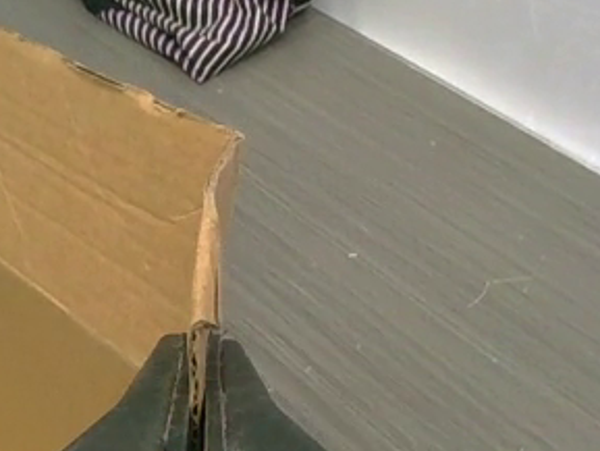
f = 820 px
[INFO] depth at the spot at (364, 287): 52.3 cm
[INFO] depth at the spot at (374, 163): 61.8 cm
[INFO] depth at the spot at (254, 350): 47.6 cm
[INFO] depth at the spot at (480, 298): 53.0 cm
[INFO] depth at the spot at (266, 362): 47.1 cm
